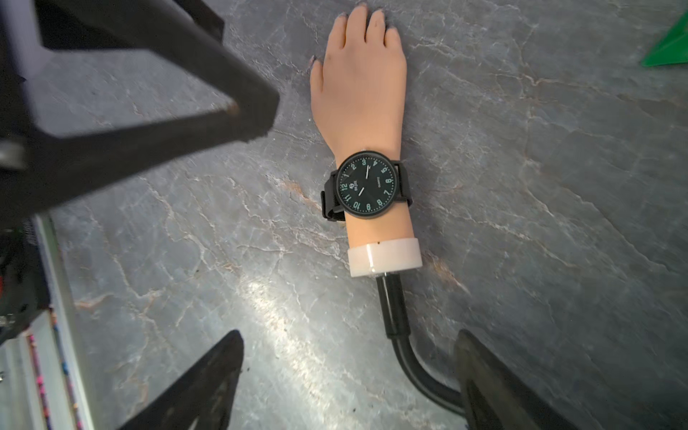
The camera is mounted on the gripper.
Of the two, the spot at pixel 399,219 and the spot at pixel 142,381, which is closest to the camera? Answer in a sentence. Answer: The spot at pixel 399,219 sits closer.
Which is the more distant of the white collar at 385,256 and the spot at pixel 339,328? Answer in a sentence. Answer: It would be the spot at pixel 339,328.
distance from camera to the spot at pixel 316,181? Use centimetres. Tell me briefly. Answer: Somewhere near 21.4 centimetres.
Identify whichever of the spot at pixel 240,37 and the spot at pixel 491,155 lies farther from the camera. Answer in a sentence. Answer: That would be the spot at pixel 240,37.
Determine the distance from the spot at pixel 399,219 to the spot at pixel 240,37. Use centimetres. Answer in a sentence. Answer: I get 27.5 centimetres.
